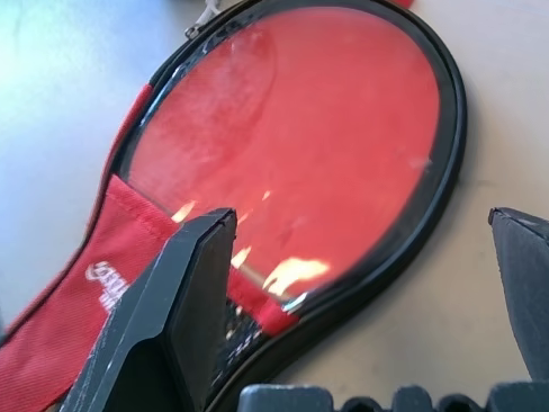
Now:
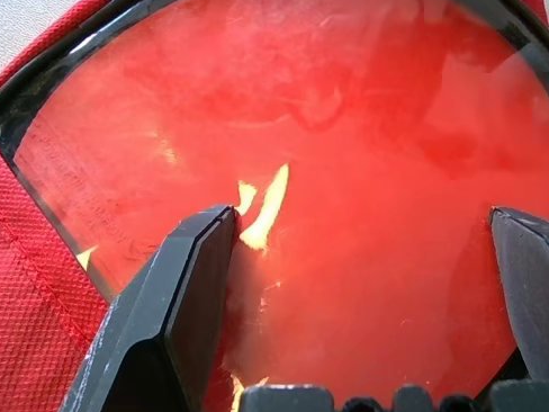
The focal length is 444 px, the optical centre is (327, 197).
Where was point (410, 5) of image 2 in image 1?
[315, 41]
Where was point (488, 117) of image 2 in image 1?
[371, 83]
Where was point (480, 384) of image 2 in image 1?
[393, 218]
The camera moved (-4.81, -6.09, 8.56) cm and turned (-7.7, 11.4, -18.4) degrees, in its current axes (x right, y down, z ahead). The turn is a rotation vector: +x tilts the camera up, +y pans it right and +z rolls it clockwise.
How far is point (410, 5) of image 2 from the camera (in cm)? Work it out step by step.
Match in image 1: (315, 41)
Lens distortion: small
Without the rotation = (315, 41) rotated by (7.7, -11.4, 18.4) degrees = (287, -42)
Parallax in x = 287 - 410 = -123 px
Pixels from centre = 287 - 327 = -40 px
Depth = (focal length × move right - pixels from centre × move ahead) / parallax = (444 × (-4.81) - (-40) × 8.56) / (-123) = (-2135.64 - (-342.4)) / (-123) = -1793.24 / (-123) = 14.6 cm
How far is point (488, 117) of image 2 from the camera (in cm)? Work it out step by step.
Match in image 1: (371, 83)
Lens distortion: small
Without the rotation = (371, 83) rotated by (7.7, -11.4, 18.4) degrees = (329, 25)
Parallax in x = 329 - 488 = -159 px
Pixels from centre = 329 - 327 = 2 px
Depth = (focal length × move right - pixels from centre × move ahead) / parallax = (444 × (-4.81) - 2 × 8.56) / (-159) = (-2135.64 - 17.12) / (-159) = -2152.76 / (-159) = 13.5 cm
